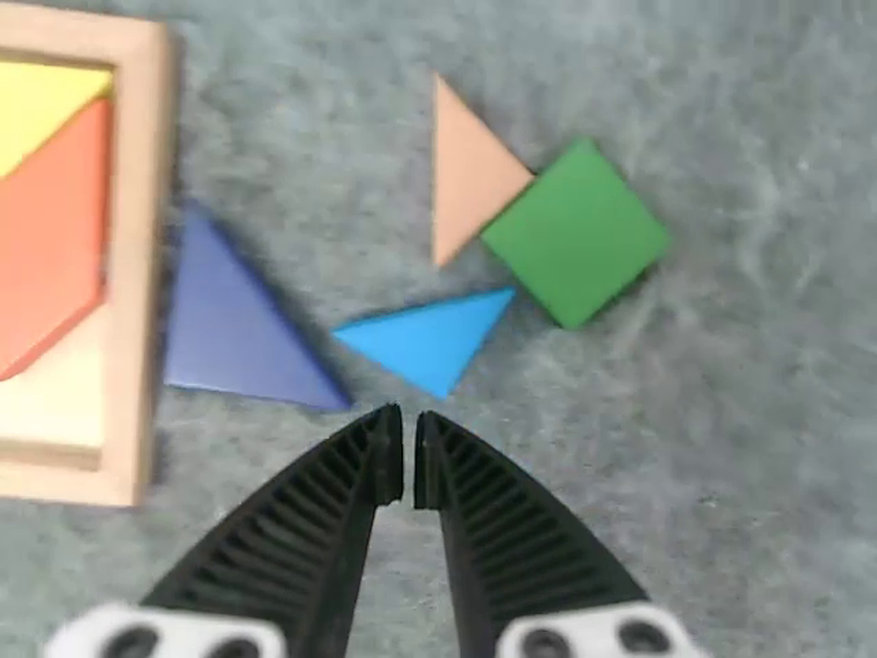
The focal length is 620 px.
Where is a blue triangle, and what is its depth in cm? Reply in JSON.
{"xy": [426, 342], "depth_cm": 16.1}
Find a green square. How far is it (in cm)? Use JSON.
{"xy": [576, 232], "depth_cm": 15.7}
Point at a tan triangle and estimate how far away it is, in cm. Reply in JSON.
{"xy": [469, 170], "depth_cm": 15.8}
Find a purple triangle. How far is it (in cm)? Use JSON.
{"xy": [228, 324], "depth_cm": 15.8}
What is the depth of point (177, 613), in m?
0.075
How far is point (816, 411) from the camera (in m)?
0.174
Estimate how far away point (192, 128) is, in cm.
15.6
